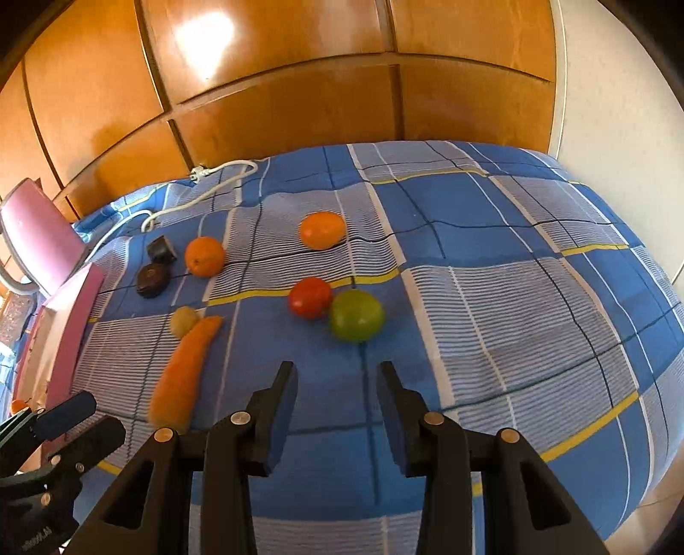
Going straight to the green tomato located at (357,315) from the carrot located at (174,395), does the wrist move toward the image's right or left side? right
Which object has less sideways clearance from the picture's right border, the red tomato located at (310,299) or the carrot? the red tomato
